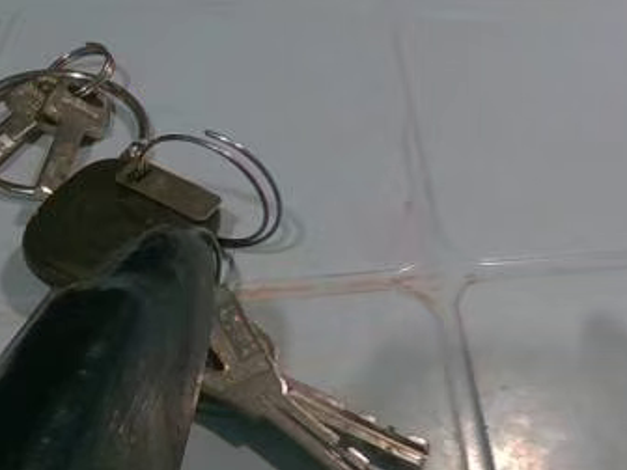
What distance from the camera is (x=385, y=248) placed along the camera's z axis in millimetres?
170

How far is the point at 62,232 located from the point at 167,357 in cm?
7.6

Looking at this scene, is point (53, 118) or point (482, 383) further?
point (53, 118)

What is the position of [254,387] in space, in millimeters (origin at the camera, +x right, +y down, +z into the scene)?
(-10, 27, 138)

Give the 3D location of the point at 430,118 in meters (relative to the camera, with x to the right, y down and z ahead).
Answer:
(0.033, -0.033, 0.209)

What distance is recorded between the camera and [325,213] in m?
0.175

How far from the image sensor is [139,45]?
20.9 centimetres

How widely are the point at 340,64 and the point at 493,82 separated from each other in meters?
0.048

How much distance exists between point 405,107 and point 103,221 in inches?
3.73

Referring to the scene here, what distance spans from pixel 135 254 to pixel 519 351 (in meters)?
0.092

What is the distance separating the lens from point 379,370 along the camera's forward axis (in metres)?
0.146

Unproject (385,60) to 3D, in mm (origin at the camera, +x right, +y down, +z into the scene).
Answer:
(22, -52, 226)

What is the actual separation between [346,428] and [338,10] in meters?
0.152

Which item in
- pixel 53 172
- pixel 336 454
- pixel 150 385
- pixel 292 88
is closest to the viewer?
pixel 150 385

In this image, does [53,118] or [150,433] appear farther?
[53,118]

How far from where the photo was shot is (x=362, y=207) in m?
0.178

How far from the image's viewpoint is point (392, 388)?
144mm

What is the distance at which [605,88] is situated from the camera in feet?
0.778

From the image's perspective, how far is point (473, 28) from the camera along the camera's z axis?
250mm

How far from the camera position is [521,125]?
0.214 meters

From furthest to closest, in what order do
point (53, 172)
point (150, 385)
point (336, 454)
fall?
point (53, 172) → point (336, 454) → point (150, 385)

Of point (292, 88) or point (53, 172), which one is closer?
point (53, 172)

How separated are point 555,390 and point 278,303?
0.190 ft
